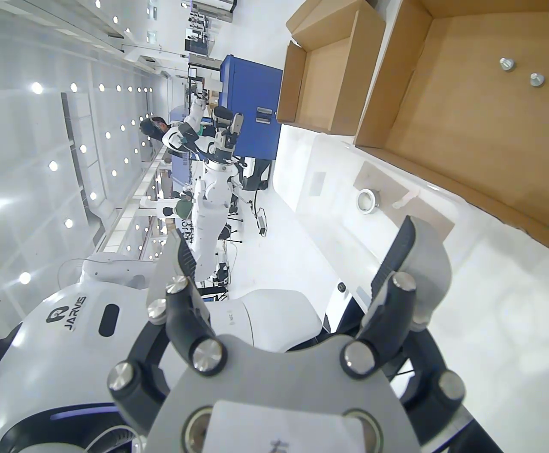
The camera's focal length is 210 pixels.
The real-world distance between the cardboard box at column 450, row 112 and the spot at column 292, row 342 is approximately 52 centimeters.
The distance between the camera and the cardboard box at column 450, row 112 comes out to 27 centimeters.
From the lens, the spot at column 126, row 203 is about 571 centimeters away.
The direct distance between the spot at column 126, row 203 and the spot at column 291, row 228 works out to 580 centimeters.
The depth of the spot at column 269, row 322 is 48 centimeters.
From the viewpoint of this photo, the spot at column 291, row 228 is 219 centimeters away.
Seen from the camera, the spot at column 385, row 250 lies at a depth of 38 centimeters.
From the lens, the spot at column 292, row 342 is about 47 centimeters away.
